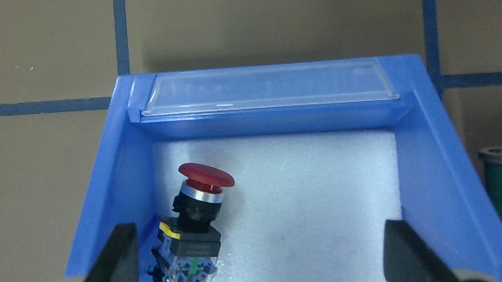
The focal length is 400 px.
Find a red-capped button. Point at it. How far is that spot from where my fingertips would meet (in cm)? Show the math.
Where the fingertips would meet: pixel (257, 231), depth ~ 16.0 cm
Red-capped button: pixel (207, 178), depth ~ 25.7 cm
Forward = object depth - fingertip depth = 25.7 - 16.0 = 9.7 cm
Right of the fingertips ~ -2.5 cm
Down from the fingertips ~ 0.2 cm
Straight-line distance = sqrt(forward**2 + right**2 + down**2) = sqrt(9.7**2 + (-2.5)**2 + 0.2**2) = 10.0 cm
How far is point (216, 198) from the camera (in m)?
0.261
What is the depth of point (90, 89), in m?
0.327
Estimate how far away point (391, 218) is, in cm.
28.2
